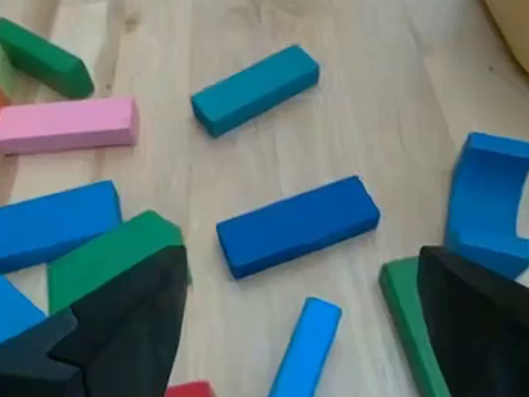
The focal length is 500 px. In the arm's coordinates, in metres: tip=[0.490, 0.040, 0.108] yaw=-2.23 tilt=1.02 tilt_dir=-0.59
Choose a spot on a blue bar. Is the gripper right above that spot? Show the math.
Blue bar: pixel (299, 374)
Where the gripper would land: (313, 376)
Error right in the image ≈ -0.005 m
Error up in the image ≈ 0.000 m
Image right, in the arm's axes = (cos(yaw), sin(yaw)) = (cos(-2.23), sin(-2.23)) = (-0.612, -0.790)
Image up, in the arm's axes = (-sin(yaw), cos(yaw)) = (0.790, -0.612)
Move = error right × image right + error up × image up = -0.005 × (-0.612, -0.790) + 0.000 × (0.790, -0.612) = (0.003, 0.004) m
Goal = tip + move = (0.490, 0.040) + (0.003, 0.004) = (0.493, 0.044) m
Distance to move = √(0.003² + 0.004²) = 0.005 m
Lined up (within 0.02 m)? 0.005 < 0.02, so yes
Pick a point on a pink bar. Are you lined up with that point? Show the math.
Pink bar: pixel (85, 123)
Where the gripper would land: (313, 376)
Error right in the image ≈ -0.112 m
Error up in the image ≈ 0.132 m
Image right, in the arm's axes = (cos(yaw), sin(yaw)) = (cos(-2.23), sin(-2.23)) = (-0.612, -0.790)
Image up, in the arm's axes = (-sin(yaw), cos(yaw)) = (0.790, -0.612)
Move = error right × image right + error up × image up = -0.112 × (-0.612, -0.790) + 0.132 × (0.790, -0.612) = (0.173, 0.008) m
Goal = tip + move = (0.490, 0.040) + (0.173, 0.008) = (0.663, 0.048) m
Distance to move = √(0.173² + 0.008²) = 0.173 m
Lined up (within 0.02 m)? 0.173 ≥ 0.02, so no
